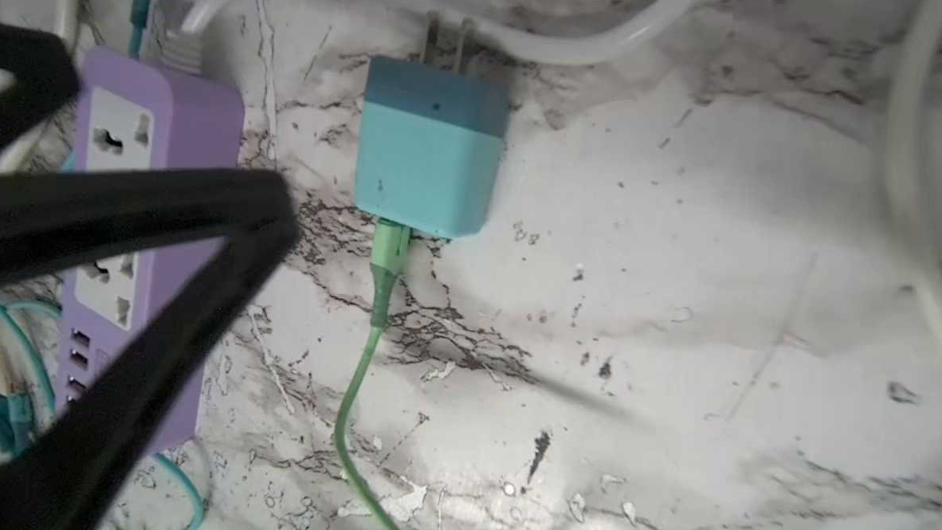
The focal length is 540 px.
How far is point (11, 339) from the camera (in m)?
0.301
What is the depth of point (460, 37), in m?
0.183
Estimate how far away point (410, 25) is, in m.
0.189
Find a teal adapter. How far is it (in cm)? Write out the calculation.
Pixel: (434, 114)
Opposite edges: (361, 118), (503, 138)
Size in the image = √((503 − 361)² + (138 − 118)²) = 143 px
Real size ≈ 4.5 cm
Distance from the camera = focal length × real size / size in the image = 540 × 4.5 / 143 = 17.0 cm
